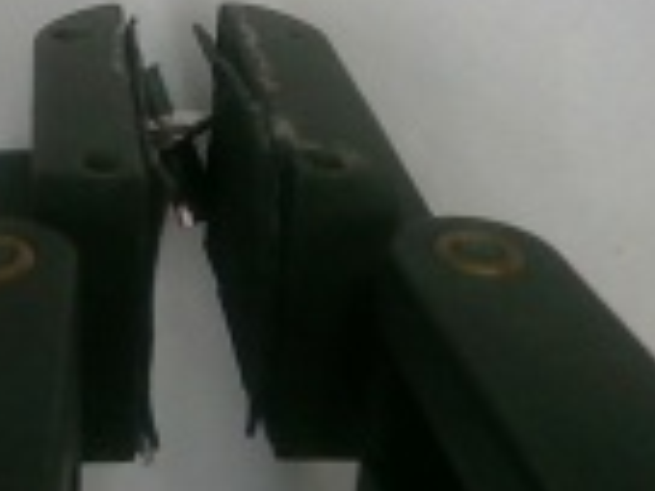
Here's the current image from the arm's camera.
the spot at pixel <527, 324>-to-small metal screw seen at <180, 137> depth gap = 2.7 centimetres.
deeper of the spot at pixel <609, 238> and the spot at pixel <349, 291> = The spot at pixel <609, 238>.
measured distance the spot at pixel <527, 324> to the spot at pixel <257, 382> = 2.4 centimetres.
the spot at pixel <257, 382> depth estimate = 8.6 centimetres.
